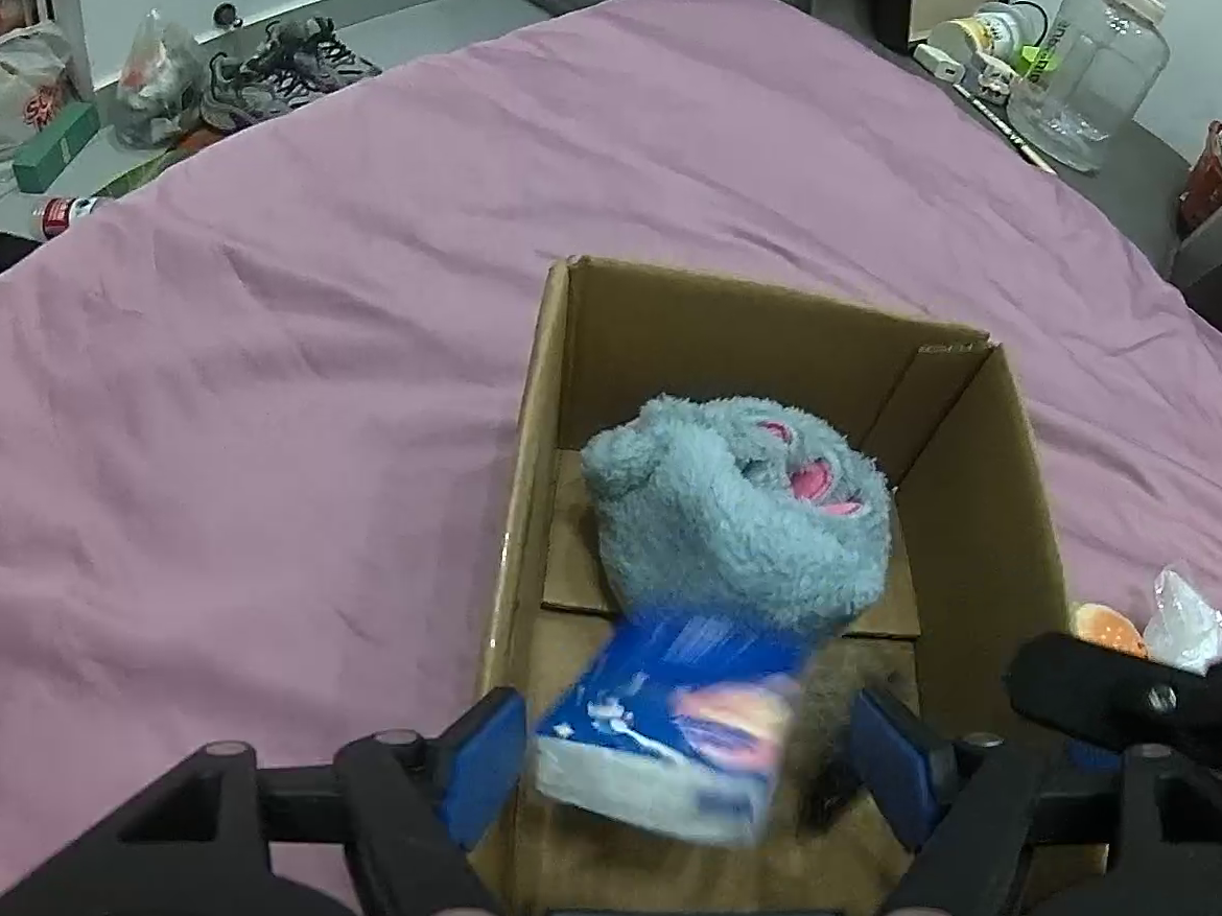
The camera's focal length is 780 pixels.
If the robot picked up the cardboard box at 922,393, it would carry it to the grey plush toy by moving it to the left in the frame.
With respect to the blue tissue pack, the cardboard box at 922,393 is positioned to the right in the frame.
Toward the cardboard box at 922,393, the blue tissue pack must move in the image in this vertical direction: up.
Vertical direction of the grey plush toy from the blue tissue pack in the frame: up
